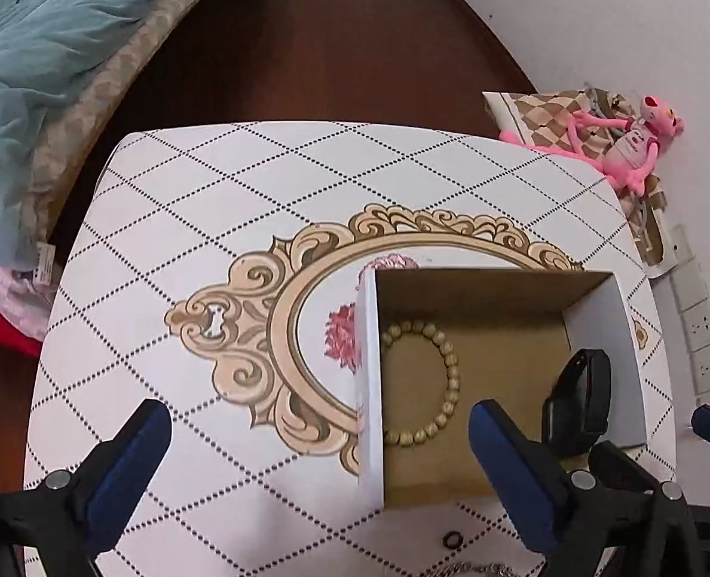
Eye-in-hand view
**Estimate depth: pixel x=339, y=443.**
21.4 centimeters

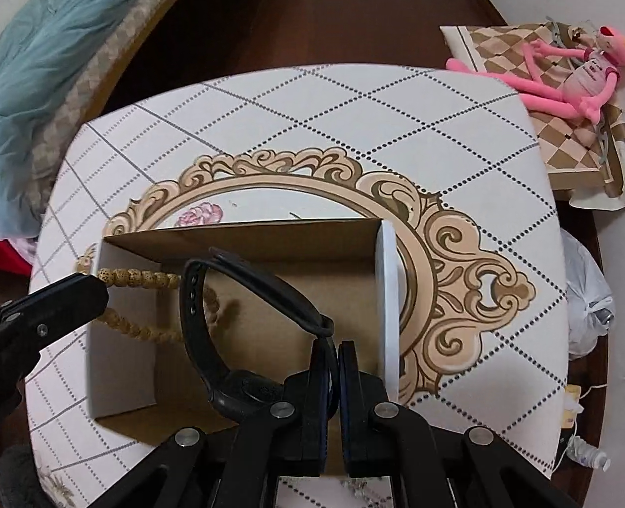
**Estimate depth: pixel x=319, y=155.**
22.9 centimeters

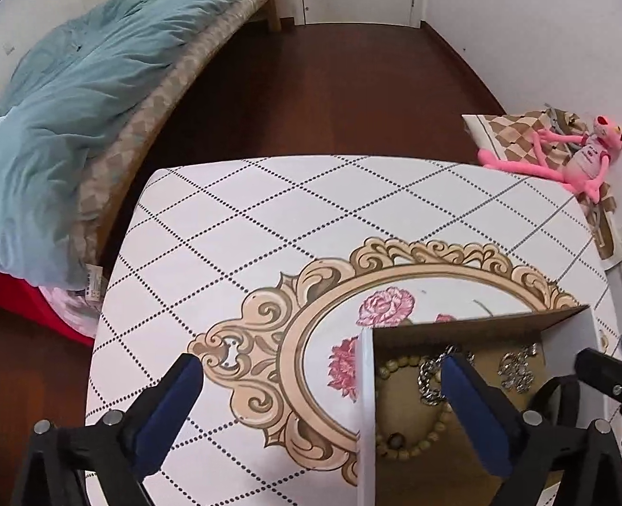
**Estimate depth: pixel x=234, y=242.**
26.3 centimeters

